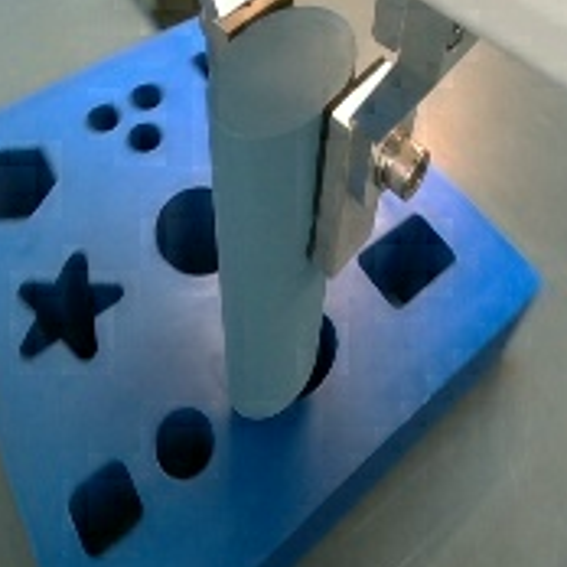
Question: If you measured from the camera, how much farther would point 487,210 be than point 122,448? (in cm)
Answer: About 14.7 cm.

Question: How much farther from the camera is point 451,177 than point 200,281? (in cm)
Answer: Around 11.9 cm, I think.

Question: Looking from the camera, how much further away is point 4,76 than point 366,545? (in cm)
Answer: Just about 13.8 cm.

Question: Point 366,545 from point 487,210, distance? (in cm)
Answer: My estimate is 19.0 cm.

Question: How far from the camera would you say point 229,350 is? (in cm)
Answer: Roughly 16.8 cm.

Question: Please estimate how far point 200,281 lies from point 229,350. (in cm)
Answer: Roughly 6.6 cm in a straight line.

